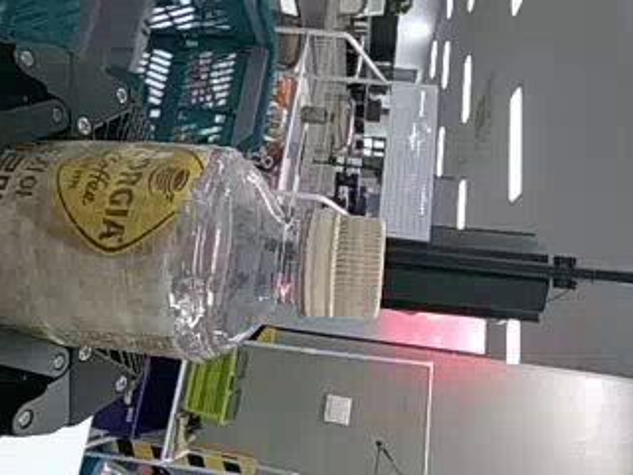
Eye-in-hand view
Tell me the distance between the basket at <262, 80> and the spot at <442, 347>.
My estimate is 194.3 centimeters.

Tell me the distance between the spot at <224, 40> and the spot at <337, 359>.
My estimate is 185.1 centimeters.

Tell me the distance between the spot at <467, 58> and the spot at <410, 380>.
My estimate is 719.2 centimeters.

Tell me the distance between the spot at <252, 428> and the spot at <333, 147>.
My estimate is 667.5 centimeters.

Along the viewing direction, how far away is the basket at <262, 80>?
62.3 centimeters from the camera.

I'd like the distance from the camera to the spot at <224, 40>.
63.9 centimeters or so.

